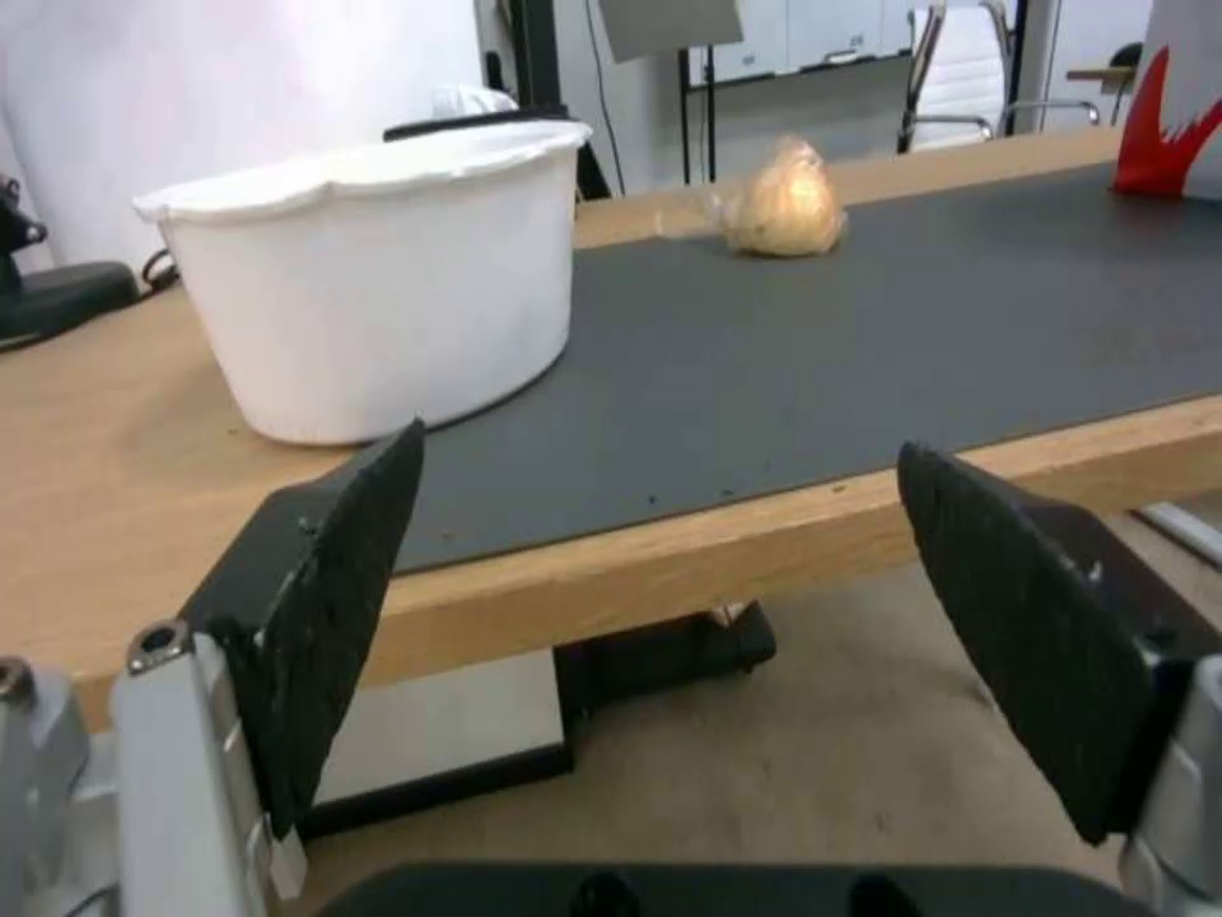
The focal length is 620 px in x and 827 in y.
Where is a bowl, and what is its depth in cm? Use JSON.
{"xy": [369, 288], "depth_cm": 26.5}
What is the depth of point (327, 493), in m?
0.099
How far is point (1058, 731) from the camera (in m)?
0.085
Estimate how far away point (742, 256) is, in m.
0.496
